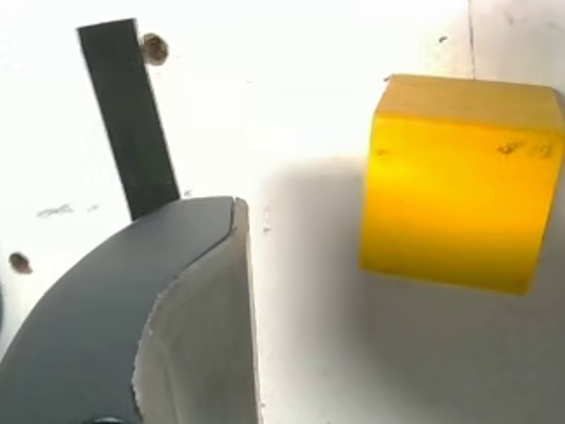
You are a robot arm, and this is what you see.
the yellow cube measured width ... 40 millimetres
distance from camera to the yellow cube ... 145 millimetres
